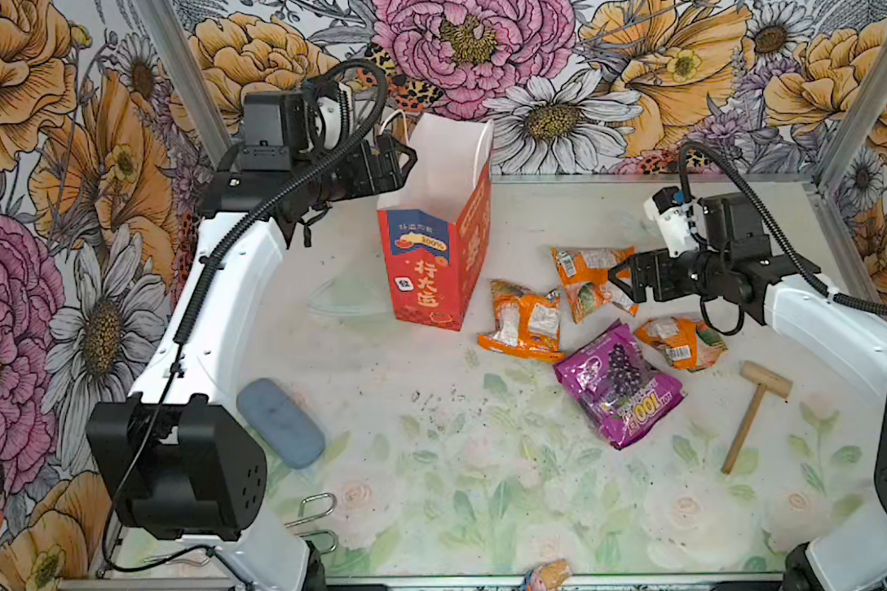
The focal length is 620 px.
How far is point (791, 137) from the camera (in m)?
1.211
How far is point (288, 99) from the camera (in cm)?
62.1
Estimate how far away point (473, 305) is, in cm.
105.0
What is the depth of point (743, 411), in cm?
93.4
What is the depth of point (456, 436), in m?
0.910
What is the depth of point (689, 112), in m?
1.163
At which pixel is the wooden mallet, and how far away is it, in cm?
(766, 380), 94.2 cm
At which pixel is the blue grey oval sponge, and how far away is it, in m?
(301, 443), 0.879 m
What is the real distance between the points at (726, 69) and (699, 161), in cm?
22.2
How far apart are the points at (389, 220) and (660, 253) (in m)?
0.365
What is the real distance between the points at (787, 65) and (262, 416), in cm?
103.1
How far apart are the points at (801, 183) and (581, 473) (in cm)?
76.8
